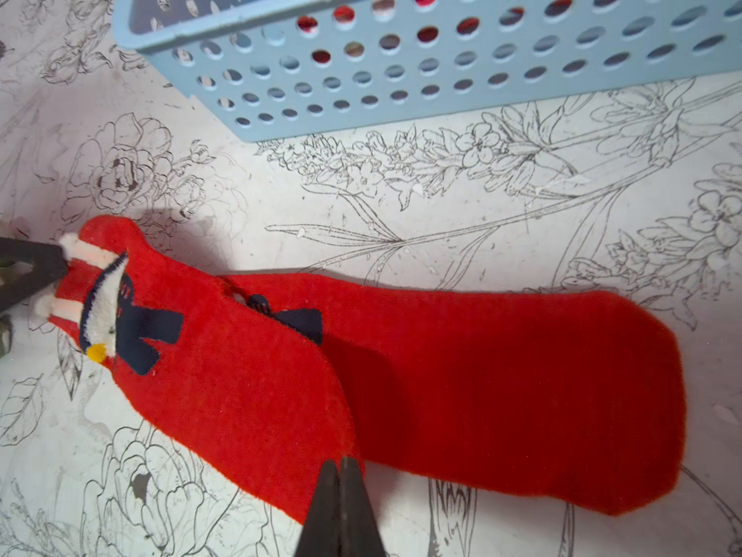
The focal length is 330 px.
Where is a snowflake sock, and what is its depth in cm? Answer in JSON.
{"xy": [508, 392], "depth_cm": 14.2}
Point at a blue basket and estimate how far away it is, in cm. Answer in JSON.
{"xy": [292, 66], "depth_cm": 15.2}
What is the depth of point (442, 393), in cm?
14.9
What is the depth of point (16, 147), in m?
0.299
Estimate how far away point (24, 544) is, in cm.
21.7
